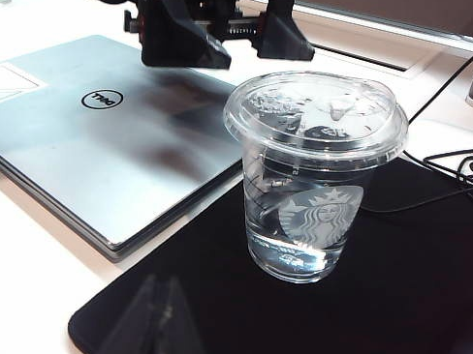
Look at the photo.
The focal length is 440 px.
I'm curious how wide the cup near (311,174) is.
0.081m
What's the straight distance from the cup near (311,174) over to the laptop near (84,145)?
0.213m
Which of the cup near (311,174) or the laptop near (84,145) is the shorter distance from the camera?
the cup
